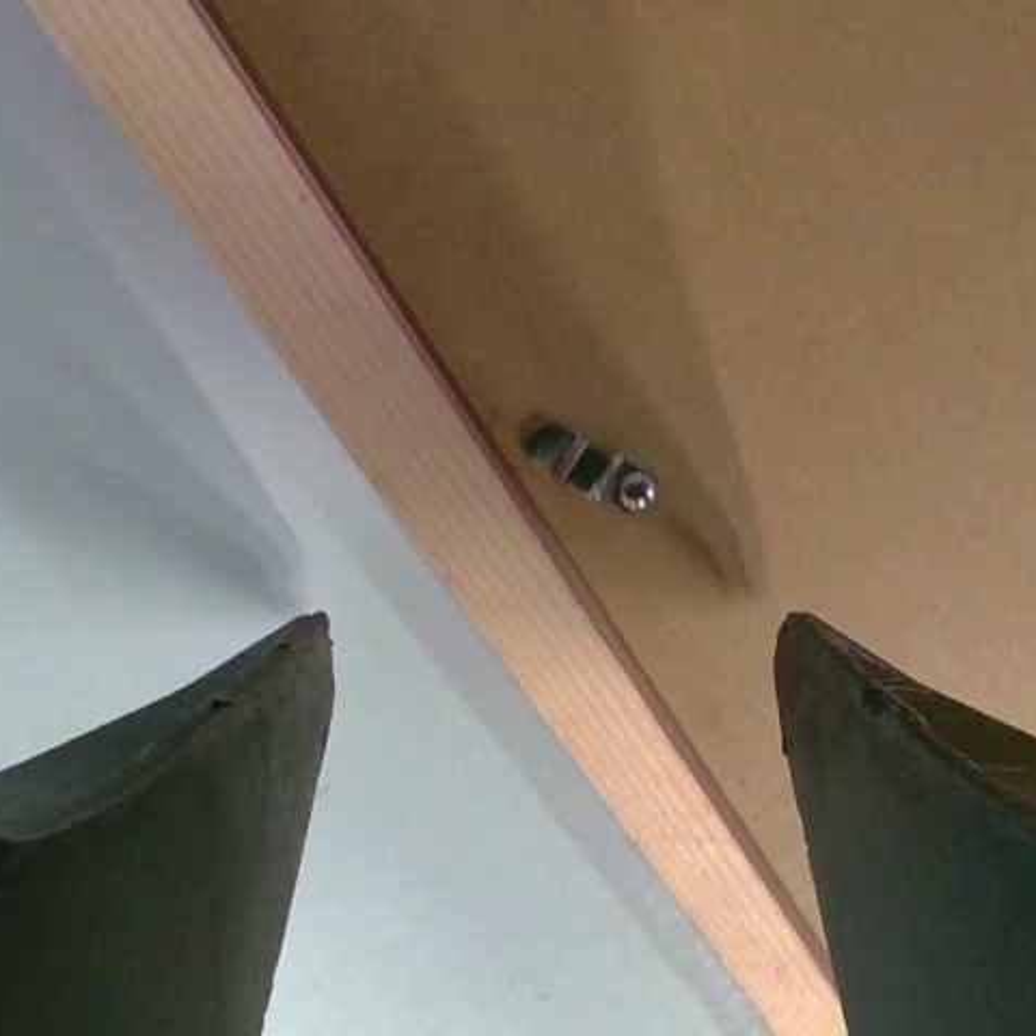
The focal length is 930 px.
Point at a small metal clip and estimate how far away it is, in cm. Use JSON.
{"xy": [590, 465], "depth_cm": 14.9}
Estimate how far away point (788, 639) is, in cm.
14.2
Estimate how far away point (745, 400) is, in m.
0.151
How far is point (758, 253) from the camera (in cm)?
14.1
